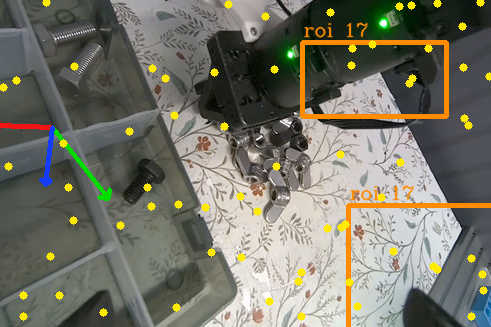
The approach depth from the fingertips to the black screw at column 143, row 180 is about 142 millimeters.
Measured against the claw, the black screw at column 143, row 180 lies left.
